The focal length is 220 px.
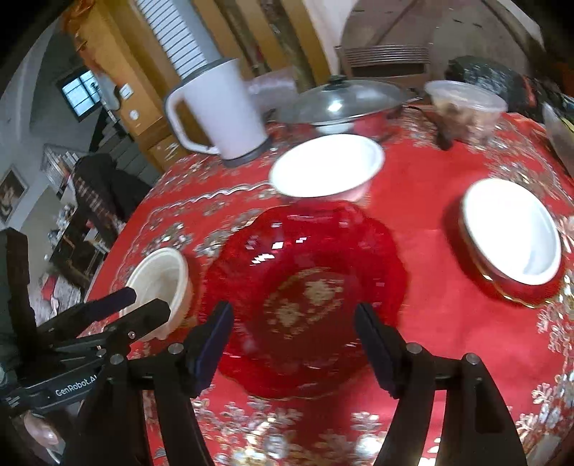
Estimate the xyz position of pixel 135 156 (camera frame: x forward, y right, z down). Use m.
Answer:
(2.507, -2.370, -1.371)

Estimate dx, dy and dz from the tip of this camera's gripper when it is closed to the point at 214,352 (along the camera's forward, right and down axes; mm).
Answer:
(-47, -34, 8)

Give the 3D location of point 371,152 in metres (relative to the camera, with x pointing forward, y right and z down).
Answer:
(0.255, 0.102, -0.122)

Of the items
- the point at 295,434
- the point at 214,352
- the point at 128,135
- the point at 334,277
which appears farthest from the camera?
the point at 128,135

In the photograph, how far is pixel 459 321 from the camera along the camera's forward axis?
14.7cm

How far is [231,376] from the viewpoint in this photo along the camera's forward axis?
148mm

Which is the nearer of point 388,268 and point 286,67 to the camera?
point 388,268

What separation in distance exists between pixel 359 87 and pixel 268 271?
1.279 ft

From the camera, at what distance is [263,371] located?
0.553 feet

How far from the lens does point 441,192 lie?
0.231 meters

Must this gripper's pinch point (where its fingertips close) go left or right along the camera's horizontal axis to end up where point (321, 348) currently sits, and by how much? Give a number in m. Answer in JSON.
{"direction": "right", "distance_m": 0.025}

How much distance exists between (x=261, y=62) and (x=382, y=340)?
3.908ft

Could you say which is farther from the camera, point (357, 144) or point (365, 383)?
point (357, 144)

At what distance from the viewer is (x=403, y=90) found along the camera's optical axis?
0.289 m

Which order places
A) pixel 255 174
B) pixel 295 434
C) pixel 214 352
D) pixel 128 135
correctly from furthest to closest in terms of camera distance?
1. pixel 128 135
2. pixel 255 174
3. pixel 295 434
4. pixel 214 352

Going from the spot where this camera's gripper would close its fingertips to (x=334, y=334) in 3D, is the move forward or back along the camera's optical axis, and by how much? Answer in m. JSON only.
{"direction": "forward", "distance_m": 0.057}

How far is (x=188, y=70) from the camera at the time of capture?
2.346ft

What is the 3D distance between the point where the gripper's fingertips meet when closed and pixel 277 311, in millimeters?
96

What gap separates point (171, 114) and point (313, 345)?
1.555 ft

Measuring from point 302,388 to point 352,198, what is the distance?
204mm

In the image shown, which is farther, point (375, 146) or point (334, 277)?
point (375, 146)

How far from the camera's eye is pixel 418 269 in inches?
7.54

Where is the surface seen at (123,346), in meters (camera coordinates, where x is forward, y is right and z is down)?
(0.086, -0.094, 0.056)

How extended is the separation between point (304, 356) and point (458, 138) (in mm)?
409

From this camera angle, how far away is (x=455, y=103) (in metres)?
0.221

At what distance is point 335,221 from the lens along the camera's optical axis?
0.214 m

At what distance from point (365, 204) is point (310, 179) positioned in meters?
0.093
